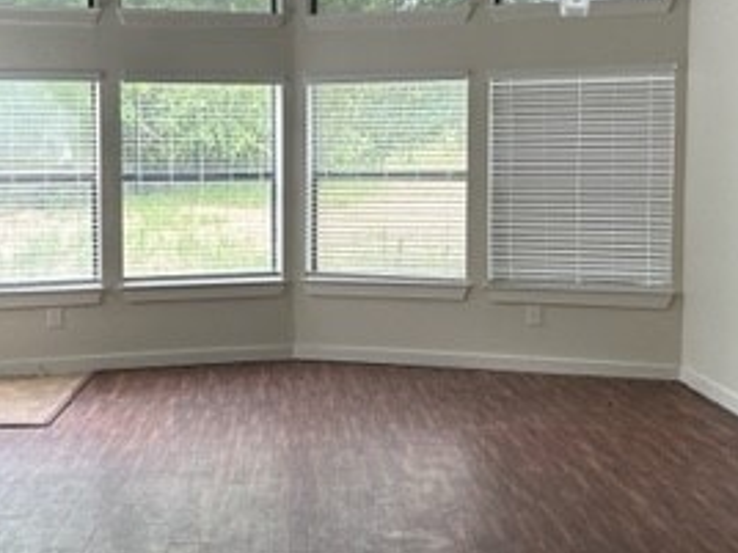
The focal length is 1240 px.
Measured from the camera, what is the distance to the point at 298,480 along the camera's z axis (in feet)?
17.8

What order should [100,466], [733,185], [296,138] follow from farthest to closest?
1. [296,138]
2. [733,185]
3. [100,466]

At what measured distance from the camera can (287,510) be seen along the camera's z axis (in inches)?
196

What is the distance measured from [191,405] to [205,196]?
5.71 feet

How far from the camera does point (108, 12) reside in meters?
7.73

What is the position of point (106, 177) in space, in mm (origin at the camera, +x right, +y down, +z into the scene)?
(-1698, -640, 7852)

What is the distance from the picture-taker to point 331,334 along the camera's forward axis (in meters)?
8.37

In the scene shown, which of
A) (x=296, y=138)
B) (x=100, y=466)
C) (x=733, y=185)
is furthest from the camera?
(x=296, y=138)

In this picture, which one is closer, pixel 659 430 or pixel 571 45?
pixel 659 430

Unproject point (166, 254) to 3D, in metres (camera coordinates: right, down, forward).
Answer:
(-1.34, -0.15, 8.07)

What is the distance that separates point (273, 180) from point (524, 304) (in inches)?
72.6

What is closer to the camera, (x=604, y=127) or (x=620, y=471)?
(x=620, y=471)

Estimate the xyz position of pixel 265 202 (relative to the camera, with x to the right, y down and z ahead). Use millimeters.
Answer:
(-701, -503, 8293)

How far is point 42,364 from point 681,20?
4.50 meters

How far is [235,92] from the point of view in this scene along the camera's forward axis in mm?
8129

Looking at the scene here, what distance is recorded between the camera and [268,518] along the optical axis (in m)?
4.85

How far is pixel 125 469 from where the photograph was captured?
5.57 meters

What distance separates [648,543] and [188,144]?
175 inches

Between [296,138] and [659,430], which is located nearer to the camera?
[659,430]

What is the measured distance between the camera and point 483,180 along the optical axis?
8002mm

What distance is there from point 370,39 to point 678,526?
4236 mm

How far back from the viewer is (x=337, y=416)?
6697 mm

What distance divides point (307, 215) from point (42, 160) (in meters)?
1.79
